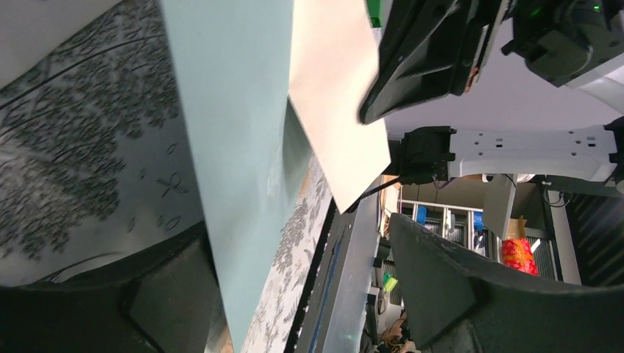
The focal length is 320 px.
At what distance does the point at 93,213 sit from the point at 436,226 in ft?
15.061

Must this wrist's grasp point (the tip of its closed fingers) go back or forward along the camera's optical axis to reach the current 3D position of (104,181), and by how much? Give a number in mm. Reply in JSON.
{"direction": "back", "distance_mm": 34}

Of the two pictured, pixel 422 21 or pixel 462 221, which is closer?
pixel 422 21

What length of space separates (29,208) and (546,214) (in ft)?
17.172

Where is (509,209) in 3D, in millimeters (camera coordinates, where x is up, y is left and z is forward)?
(-100, -651, 1041)

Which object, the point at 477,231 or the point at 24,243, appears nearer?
the point at 24,243

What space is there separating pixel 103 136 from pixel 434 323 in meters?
0.128

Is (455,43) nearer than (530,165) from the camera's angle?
Yes

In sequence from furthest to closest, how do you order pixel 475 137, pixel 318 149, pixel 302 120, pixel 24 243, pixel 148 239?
pixel 475 137 → pixel 318 149 → pixel 302 120 → pixel 148 239 → pixel 24 243

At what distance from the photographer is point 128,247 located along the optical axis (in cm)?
12.8

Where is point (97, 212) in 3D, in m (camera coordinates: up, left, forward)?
(-0.012, 0.078, 0.114)

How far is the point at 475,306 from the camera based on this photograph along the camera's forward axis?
0.225ft

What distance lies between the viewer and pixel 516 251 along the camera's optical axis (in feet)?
12.335

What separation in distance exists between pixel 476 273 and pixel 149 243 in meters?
0.128

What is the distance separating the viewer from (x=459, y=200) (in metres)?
4.274

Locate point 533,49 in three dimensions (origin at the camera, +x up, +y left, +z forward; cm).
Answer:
(11.1, -18.6, 26.5)

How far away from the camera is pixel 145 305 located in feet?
0.238

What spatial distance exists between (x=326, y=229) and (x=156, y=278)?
1.134ft

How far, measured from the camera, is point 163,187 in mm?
143

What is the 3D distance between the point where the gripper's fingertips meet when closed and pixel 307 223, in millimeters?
194

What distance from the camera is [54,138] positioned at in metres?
0.098

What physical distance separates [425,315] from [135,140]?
0.410 ft

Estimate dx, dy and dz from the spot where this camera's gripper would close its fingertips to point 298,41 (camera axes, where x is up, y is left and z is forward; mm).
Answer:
(85, 5, 1)

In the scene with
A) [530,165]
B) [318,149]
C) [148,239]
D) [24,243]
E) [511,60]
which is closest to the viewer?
[24,243]

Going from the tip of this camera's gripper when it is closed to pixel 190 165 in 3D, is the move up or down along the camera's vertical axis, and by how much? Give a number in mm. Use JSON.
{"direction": "up", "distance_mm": 26}

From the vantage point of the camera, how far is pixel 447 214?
4321 mm

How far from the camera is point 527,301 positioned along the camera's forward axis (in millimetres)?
52
